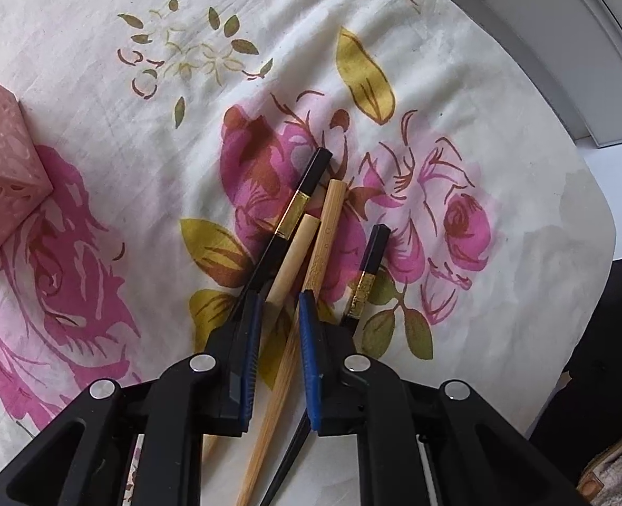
Question: Let me know the depth of the surface at column 175, row 178. [cm]
Answer: It's roughly 12.4 centimeters from the lens.

Question: Next: depth of the surface at column 557, row 245 minus depth of the surface at column 379, row 53. [cm]
Answer: by 3.0 centimeters

Question: How far away does the surface at column 38, row 16 sit from the point where this was shot? [cm]
Answer: 9.6 centimeters.

